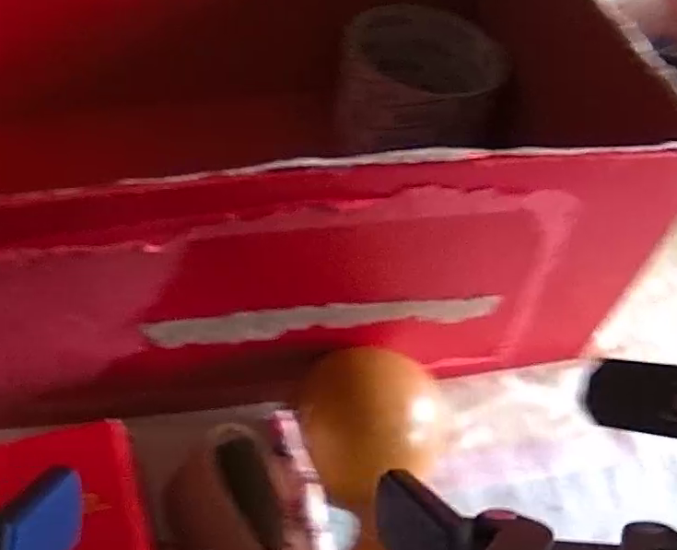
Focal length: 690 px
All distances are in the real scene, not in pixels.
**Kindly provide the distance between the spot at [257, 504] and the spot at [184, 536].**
Best guess: 3.4 centimetres.

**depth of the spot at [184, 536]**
21.1 centimetres from the camera.

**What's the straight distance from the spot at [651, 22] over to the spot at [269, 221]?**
About 31.6 centimetres apart.

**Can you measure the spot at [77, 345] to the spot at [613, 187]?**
I'd say 17.4 centimetres.

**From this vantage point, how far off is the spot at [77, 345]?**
20.3 centimetres or so.

